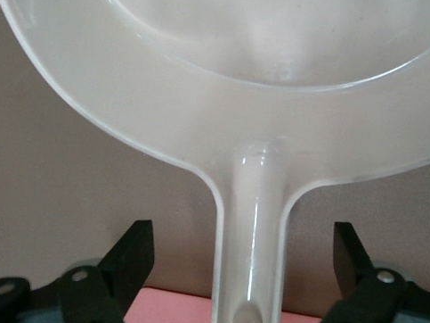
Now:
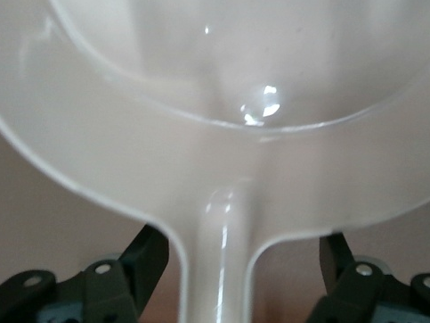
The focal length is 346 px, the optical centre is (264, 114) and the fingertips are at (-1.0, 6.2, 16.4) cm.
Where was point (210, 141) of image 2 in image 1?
[241, 98]
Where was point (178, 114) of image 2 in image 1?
[208, 73]
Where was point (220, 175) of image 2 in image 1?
[252, 129]
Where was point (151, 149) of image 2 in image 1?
[184, 104]
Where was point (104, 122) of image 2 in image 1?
[138, 76]
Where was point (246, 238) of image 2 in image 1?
[280, 187]
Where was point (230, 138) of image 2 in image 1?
[260, 96]
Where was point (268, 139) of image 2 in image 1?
[297, 97]
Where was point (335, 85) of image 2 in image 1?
[366, 43]
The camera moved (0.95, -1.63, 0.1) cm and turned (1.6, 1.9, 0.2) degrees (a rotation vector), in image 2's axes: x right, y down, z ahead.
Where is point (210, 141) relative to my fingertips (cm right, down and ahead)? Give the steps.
Match in image 1: (241, 98)
Lens distortion: small
With the camera's turn undone = (241, 98) rotated by (-1.6, -1.9, -0.2) degrees = (229, 108)
Parallax in y = 108 - 141 = -33 px
Pixels from centre = 108 - 114 = -6 px
Depth = (focal length · move down - pixels from centre · move ahead) / parallax = (346 · (-1.63) - (-6) · 0.1) / (-33) = (-563.98 - (-0.6)) / (-33) = -563.38 / (-33) = 17.1 cm
Right of the camera = (x - centre x) · depth / focal length = (210 - 264) · 17.1 / 346 = -2.7 cm
Down from the camera = (y - centre y) · depth / focal length = (141 - 114) · 17.1 / 346 = 1.3 cm
Offset = (right, down, depth) - fingertips = (-2.7, 1.3, 17.1) - (-1.0, 6.2, 16.4) = (-1.7, -4.9, 0.7) cm
Between the fingers? no
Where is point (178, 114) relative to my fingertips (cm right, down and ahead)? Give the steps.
Match in image 1: (208, 73)
Lens distortion: small
With the camera's turn undone = (208, 73) rotated by (-1.6, -1.9, -0.2) degrees = (196, 83)
Parallax in y = 83 - 114 = -31 px
Pixels from centre = 83 - 114 = -31 px
Depth = (focal length · move down - pixels from centre · move ahead) / parallax = (346 · (-1.63) - (-31) · 0.1) / (-31) = (-563.98 - (-3.1)) / (-31) = -560.88 / (-31) = 18.1 cm
Right of the camera = (x - centre x) · depth / focal length = (178 - 264) · 18.1 / 346 = -4.5 cm
Down from the camera = (y - centre y) · depth / focal length = (114 - 114) · 18.1 / 346 = 0.0 cm
Offset = (right, down, depth) - fingertips = (-4.5, 0.0, 18.1) - (-1.0, 6.2, 16.4) = (-3.5, -6.2, 1.7) cm
Between the fingers? no
